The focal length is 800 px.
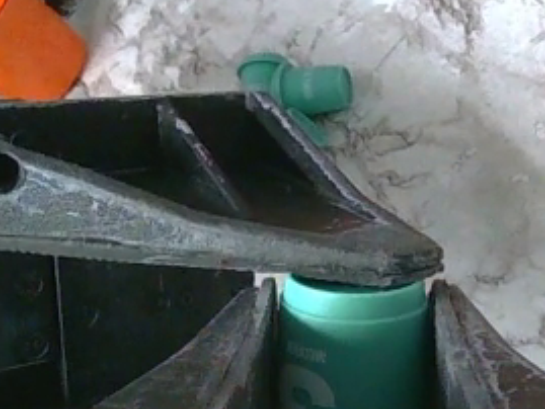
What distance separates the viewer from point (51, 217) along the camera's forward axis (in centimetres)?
15.1

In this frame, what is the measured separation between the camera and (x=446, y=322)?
11.9cm

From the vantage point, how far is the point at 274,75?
1.556 feet

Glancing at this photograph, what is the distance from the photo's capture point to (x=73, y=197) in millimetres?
149

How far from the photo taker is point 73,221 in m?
0.15

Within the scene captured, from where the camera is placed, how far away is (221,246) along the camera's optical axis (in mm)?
139

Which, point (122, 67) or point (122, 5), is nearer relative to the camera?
point (122, 67)

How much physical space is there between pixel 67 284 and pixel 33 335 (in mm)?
14

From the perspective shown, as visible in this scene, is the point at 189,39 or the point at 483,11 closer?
the point at 483,11

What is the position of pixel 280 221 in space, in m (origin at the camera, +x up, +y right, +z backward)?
(-0.003, 0.002, -0.141)

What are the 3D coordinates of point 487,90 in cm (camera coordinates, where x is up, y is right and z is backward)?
(6.2, 11.6, -42.1)

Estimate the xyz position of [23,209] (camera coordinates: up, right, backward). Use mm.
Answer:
(-1, -45, -152)

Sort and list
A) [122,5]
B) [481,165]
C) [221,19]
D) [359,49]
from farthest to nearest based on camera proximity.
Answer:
[122,5]
[221,19]
[359,49]
[481,165]

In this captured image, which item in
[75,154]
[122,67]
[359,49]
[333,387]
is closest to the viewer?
[333,387]

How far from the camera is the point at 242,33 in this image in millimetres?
571

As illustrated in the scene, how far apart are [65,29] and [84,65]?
0.104ft

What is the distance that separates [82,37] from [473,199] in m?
0.43

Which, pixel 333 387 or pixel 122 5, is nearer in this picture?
pixel 333 387

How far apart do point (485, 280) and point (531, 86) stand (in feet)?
0.36

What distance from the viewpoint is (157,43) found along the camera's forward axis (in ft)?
2.06

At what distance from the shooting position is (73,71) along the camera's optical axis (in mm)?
666

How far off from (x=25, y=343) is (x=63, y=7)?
57.6cm

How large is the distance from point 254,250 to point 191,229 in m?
0.01
